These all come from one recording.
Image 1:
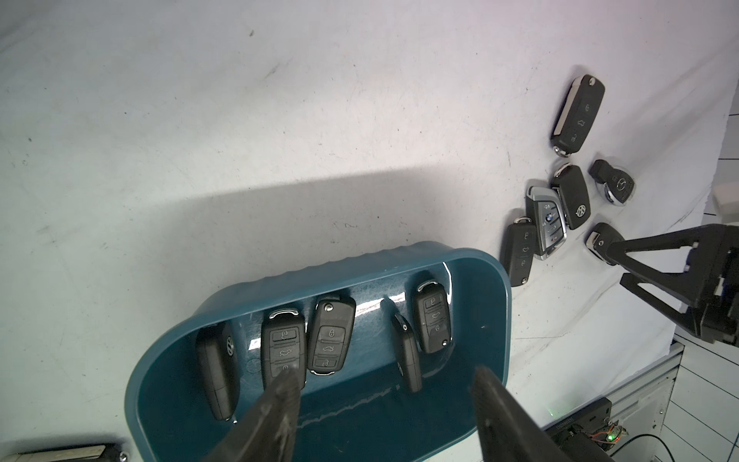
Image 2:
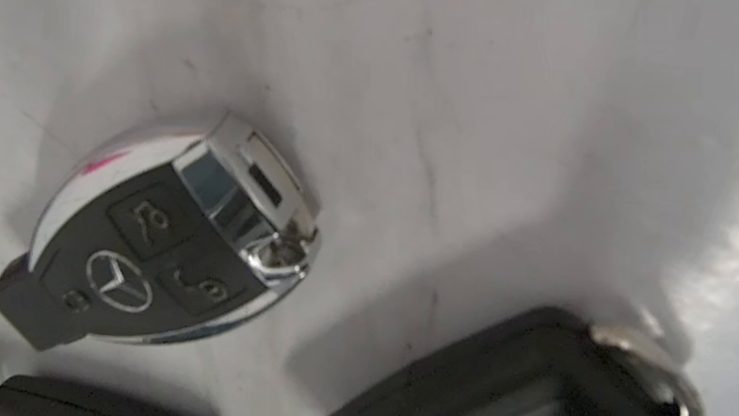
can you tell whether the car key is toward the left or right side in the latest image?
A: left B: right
A

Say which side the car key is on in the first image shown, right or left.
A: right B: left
A

